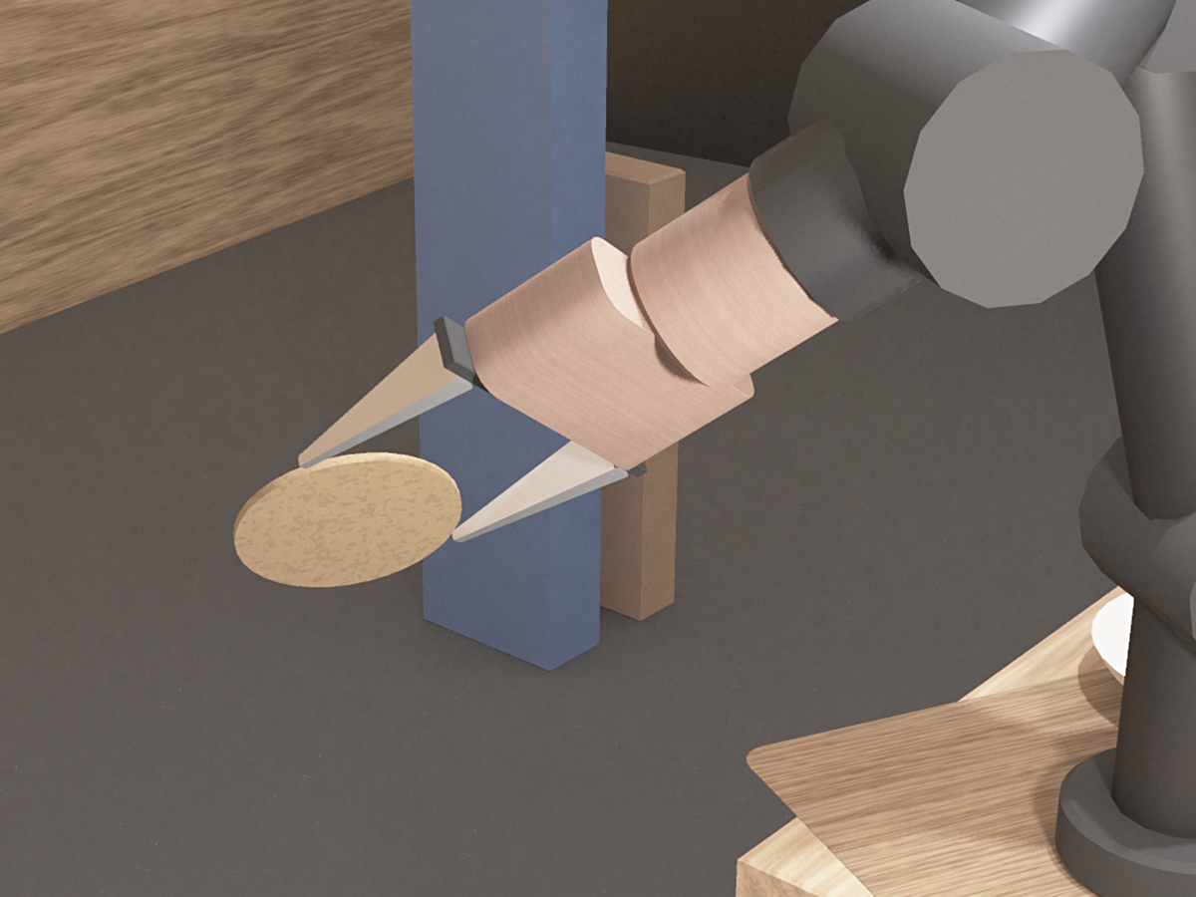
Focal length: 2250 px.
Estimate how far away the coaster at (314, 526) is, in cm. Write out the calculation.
Actual size ≈ 9.6 cm
Edges: (234, 542), (460, 497)
Apparent size = √((460 − 234)² + (542 − 497)²) = 230 px
Distance from the camera = focal length × actual size ÷ apparent size = 2250 × 9.6 ÷ 230 = 93.9 cm
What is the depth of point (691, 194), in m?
4.774
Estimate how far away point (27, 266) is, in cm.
396.9
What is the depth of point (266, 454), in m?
3.470
